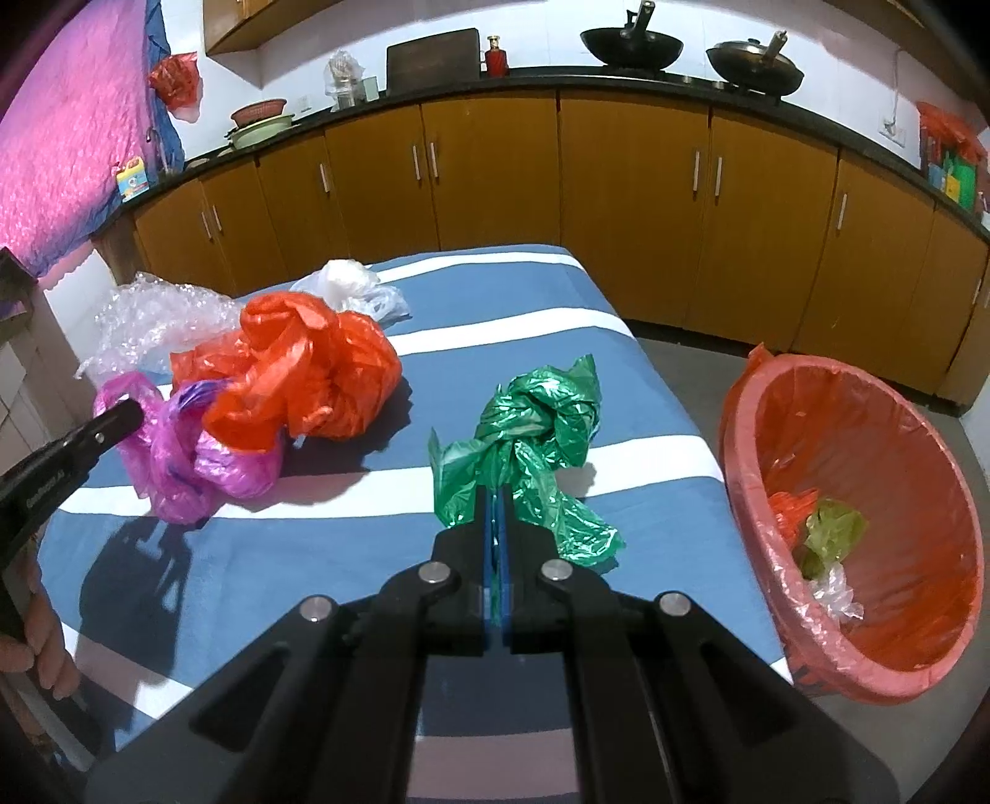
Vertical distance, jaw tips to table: 4.0 cm
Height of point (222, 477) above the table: 2.5 cm
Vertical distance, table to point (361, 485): 0.0 cm
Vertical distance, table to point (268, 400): 6.2 cm
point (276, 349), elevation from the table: 7.5 cm
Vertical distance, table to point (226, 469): 2.7 cm
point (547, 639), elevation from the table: 7.6 cm
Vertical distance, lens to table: 15.6 cm
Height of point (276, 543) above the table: 0.0 cm
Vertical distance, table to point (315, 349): 6.8 cm
